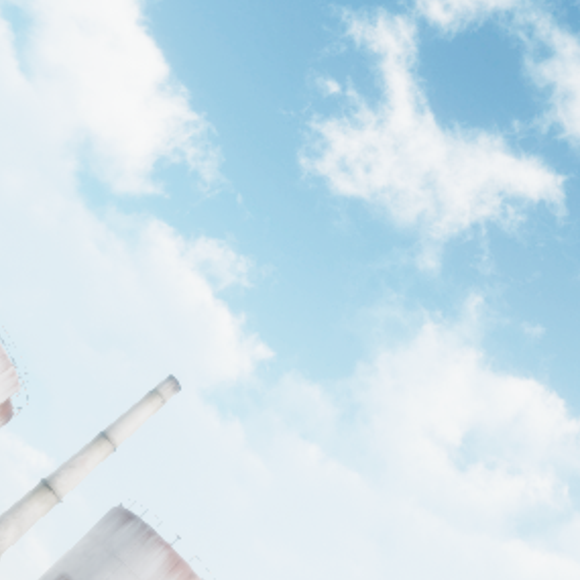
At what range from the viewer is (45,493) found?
49702mm

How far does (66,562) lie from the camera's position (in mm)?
52046

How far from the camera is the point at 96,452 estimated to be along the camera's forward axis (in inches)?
2037

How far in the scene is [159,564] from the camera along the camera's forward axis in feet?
165

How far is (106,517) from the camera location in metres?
54.6

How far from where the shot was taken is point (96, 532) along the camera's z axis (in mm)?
53439
